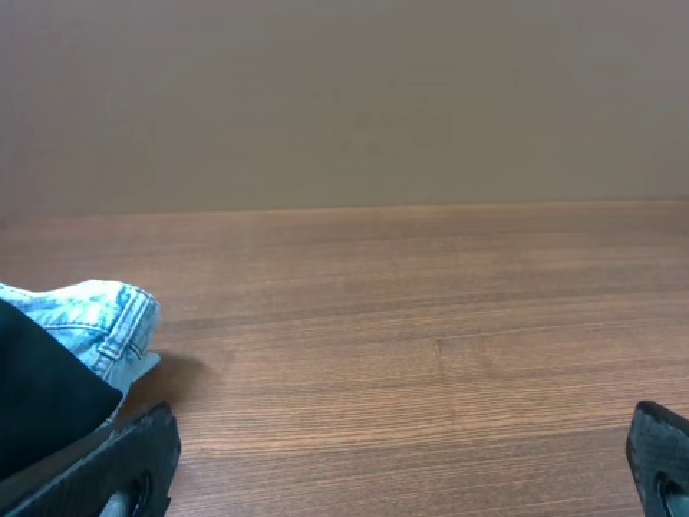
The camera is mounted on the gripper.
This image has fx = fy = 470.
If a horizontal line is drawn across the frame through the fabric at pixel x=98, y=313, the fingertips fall below it.
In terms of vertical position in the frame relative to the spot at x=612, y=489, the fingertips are further up.
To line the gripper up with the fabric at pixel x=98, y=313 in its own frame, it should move 196 millimeters to the left and 88 millimeters down.
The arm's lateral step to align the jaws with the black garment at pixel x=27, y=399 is 180 millimeters to the left.
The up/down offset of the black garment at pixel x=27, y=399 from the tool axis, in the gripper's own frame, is 85 millimeters down.
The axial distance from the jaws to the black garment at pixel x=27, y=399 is 97 millimeters.
